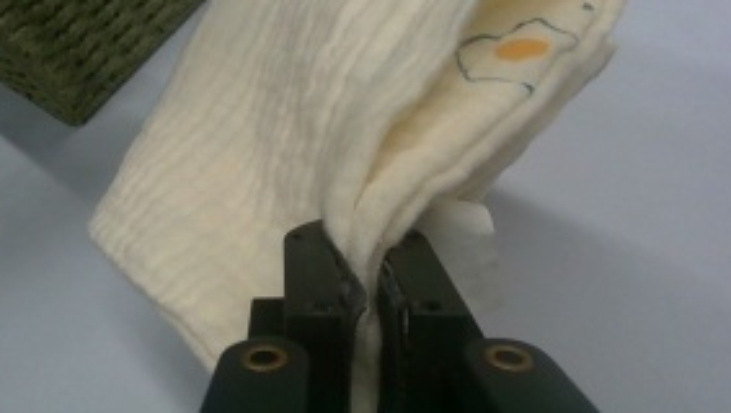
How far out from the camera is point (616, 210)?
0.729 feet

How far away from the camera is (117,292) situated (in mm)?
257

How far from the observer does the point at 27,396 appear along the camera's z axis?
23.6 centimetres

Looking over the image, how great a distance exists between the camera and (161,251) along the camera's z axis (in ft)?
0.520

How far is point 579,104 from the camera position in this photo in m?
0.254

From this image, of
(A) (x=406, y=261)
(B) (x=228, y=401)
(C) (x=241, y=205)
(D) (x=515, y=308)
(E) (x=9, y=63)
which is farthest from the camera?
(E) (x=9, y=63)

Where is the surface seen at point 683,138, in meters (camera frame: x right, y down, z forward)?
(0.121, -0.026, 0.232)

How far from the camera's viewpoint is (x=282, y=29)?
172 millimetres

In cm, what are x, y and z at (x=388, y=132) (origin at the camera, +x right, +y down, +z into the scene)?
(0.4, -1.4, 10.6)

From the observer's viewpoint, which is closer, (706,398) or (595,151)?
(706,398)

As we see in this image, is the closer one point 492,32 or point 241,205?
point 492,32

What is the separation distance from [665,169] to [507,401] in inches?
7.60

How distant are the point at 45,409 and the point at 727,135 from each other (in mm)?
300

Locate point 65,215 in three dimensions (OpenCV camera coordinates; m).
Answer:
(-0.166, 0.005, 0.294)

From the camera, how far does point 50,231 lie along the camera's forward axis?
0.290 meters

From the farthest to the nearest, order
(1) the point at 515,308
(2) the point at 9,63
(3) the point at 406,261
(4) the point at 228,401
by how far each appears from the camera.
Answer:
(2) the point at 9,63, (1) the point at 515,308, (3) the point at 406,261, (4) the point at 228,401

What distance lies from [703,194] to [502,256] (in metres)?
0.073

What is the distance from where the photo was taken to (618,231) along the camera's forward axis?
21.7 centimetres

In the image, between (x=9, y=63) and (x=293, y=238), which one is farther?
(x=9, y=63)

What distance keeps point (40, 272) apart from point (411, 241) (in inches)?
9.86

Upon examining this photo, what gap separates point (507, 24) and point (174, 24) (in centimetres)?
31.3

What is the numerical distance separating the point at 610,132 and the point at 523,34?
0.495 ft

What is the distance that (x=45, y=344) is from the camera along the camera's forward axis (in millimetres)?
249
